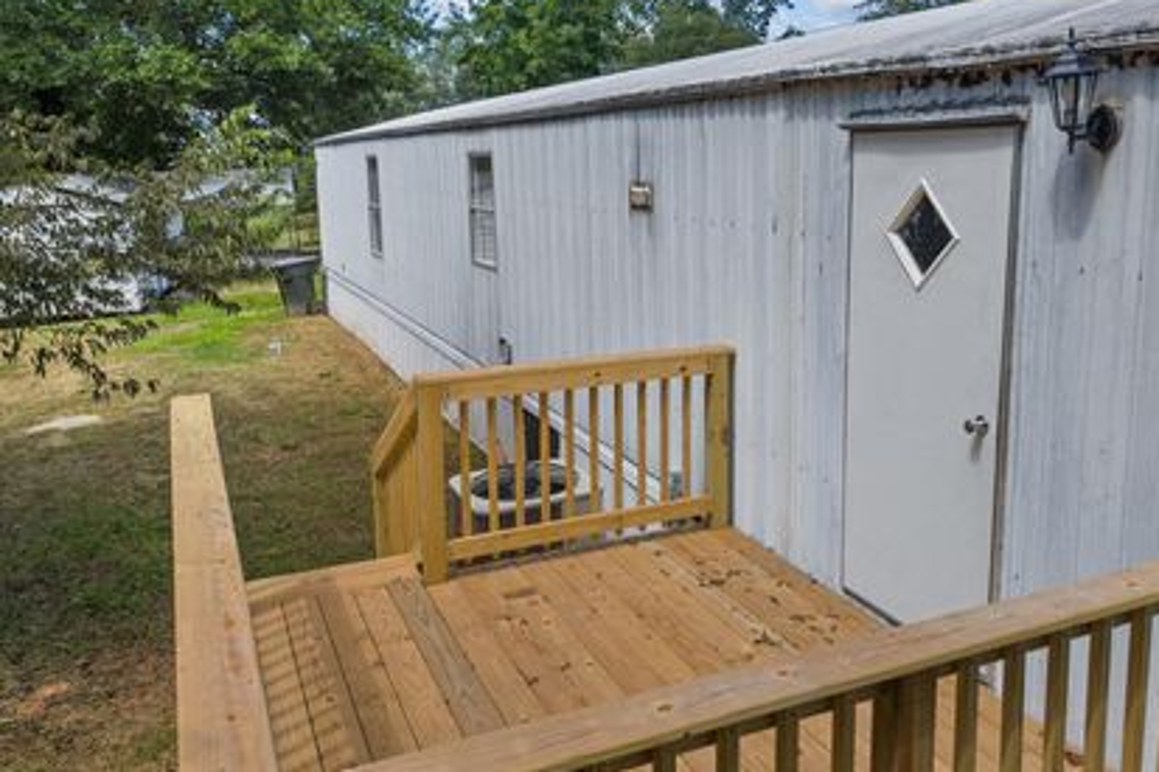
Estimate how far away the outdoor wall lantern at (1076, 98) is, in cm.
283.2
